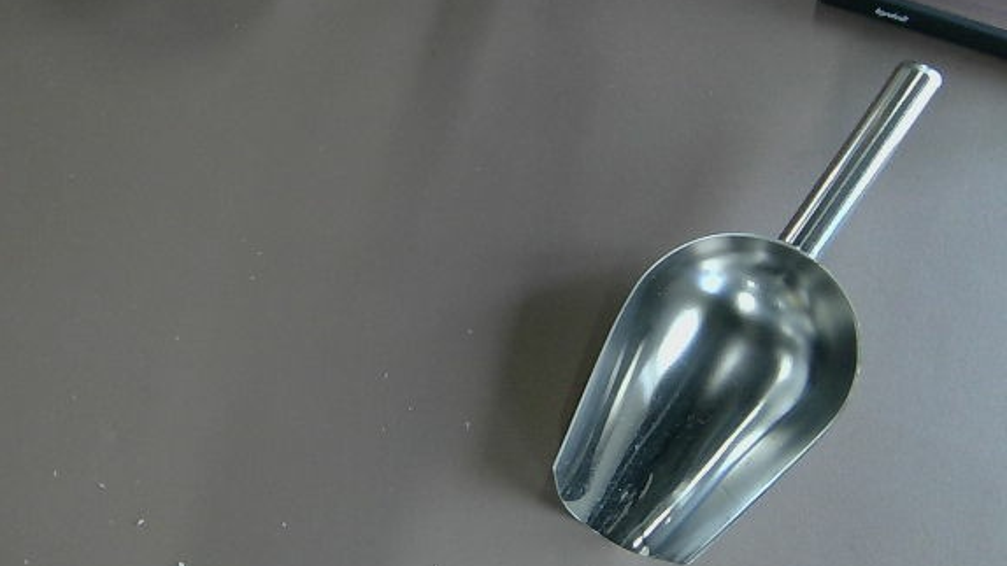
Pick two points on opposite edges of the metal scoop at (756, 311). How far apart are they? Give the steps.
Real span ≈ 22.1 cm
Opposite edges: (625, 548), (877, 96)
Apparent span = √((877 - 625)² + (548 - 96)²) = 518 px
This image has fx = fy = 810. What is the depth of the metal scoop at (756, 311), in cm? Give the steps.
Distance from the camera = focal length · real span / apparent span = 810 · 22.1 / 518 = 34.6 cm
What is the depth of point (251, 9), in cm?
40.4
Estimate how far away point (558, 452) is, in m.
0.369
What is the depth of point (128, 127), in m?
0.395
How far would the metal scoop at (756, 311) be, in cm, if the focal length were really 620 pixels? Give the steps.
Distance from the camera = focal length · real span / apparent span = 620 · 22.1 / 518 = 26.5 cm
